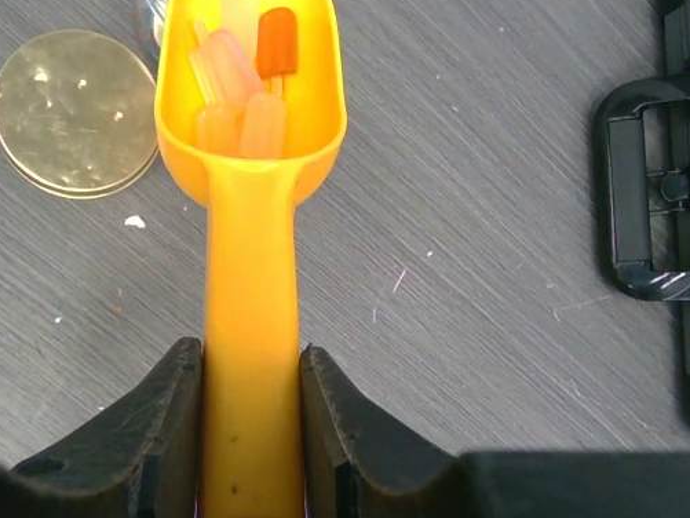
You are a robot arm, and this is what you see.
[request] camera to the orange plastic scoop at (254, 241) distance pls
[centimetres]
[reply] Approximately 14.5 centimetres.
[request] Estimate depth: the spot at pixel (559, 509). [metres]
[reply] It's about 0.033 metres away.
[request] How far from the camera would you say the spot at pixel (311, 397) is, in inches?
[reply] Its depth is about 4.4 inches.
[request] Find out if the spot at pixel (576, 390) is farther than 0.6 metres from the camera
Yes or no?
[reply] No.
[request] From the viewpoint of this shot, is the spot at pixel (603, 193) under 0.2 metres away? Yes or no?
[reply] No.
